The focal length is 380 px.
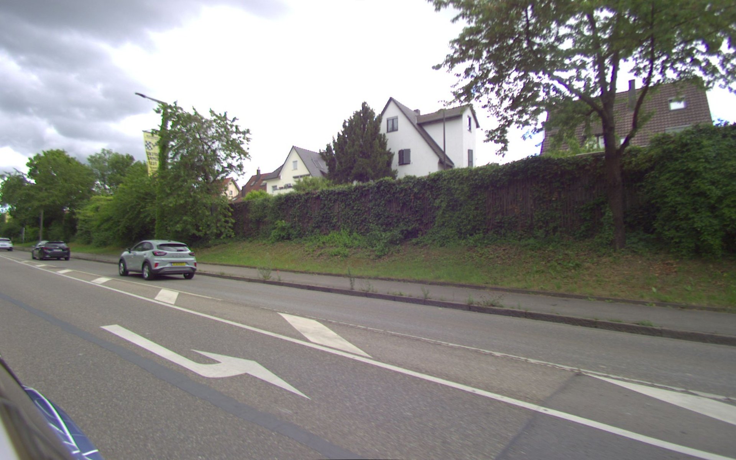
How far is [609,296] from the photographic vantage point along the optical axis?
9359 millimetres

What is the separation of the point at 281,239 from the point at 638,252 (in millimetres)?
17555

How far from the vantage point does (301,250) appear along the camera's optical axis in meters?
21.0

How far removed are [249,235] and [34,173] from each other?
57584 mm

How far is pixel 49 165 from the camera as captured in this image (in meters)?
54.5

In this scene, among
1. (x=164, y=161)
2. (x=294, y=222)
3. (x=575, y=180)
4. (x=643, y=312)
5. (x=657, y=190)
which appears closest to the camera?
(x=643, y=312)

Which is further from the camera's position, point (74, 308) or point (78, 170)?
point (78, 170)

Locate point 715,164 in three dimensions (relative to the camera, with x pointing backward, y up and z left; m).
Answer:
(-9.85, 1.61, -9.10)

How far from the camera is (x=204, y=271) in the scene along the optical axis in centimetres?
1416

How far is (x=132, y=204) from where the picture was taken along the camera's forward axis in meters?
30.3

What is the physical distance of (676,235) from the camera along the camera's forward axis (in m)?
10.3

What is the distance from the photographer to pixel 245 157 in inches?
1016

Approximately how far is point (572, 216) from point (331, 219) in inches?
473

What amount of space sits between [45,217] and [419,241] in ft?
226

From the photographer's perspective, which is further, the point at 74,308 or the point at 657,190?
the point at 657,190

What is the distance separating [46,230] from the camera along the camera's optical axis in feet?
213

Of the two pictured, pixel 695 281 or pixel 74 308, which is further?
pixel 695 281

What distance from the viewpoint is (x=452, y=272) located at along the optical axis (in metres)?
13.3

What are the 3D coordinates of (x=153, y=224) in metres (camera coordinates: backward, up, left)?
(-31.14, 0.32, 16.98)

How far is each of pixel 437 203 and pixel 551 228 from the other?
4651mm

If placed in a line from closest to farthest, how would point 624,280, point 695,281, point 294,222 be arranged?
point 695,281
point 624,280
point 294,222

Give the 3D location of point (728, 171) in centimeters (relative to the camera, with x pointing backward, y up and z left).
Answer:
(-973, 140, -932)

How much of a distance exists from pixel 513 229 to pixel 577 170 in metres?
3.00
